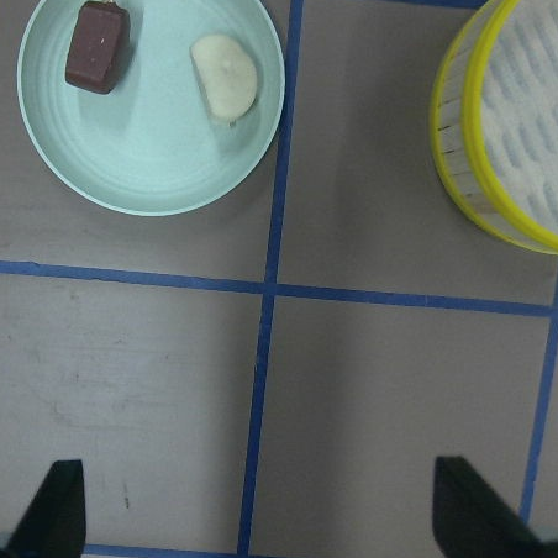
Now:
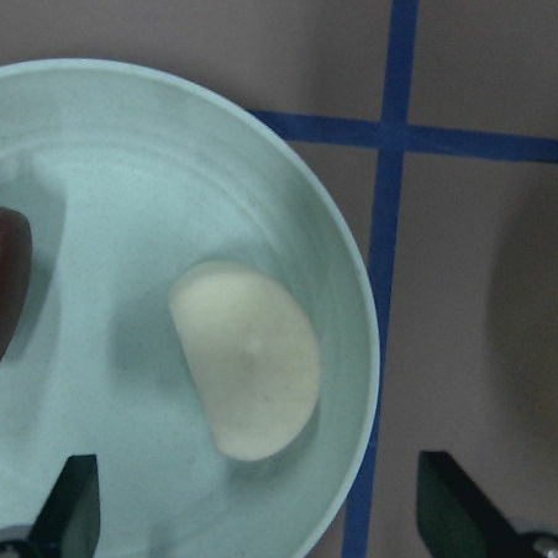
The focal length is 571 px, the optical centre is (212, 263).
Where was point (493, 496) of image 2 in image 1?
[348, 167]
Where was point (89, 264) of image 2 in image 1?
[154, 45]
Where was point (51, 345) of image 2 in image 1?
[136, 84]
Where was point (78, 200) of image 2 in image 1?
[149, 14]
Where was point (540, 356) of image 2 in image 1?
[371, 96]
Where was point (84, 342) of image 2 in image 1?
[151, 83]
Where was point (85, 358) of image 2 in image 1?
[152, 91]
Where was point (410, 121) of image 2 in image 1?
out of view
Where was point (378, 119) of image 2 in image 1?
out of view
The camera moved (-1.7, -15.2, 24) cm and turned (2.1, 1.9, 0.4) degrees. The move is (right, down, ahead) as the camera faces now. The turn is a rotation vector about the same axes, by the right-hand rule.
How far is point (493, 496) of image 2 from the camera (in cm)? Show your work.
In image 1: (348, 167)
Lens distortion: small
Without the rotation = (348, 167) rotated by (-2.1, -1.9, -0.4) degrees = (327, 188)
Disparity in y = 188 - 496 = -308 px
Pixels from centre = 188 - 263 = -75 px
Depth = (focal length * move down - pixels from centre * move ahead) / disparity = (571 * (-15.2) - (-75) * 24) / (-308) = (-8679.2 - (-1800)) / (-308) = -6879.2 / (-308) = 22.3 cm
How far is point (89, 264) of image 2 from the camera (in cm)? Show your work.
In image 1: (154, 45)
Lens distortion: small
Without the rotation = (154, 45) rotated by (-2.1, -1.9, -0.4) degrees = (134, 68)
Disparity in y = 68 - 264 = -196 px
Pixels from centre = 68 - 263 = -195 px
Depth = (focal length * move down - pixels from centre * move ahead) / disparity = (571 * (-15.2) - (-195) * 24) / (-196) = (-8679.2 - (-4680)) / (-196) = -3999.2 / (-196) = 20.4 cm
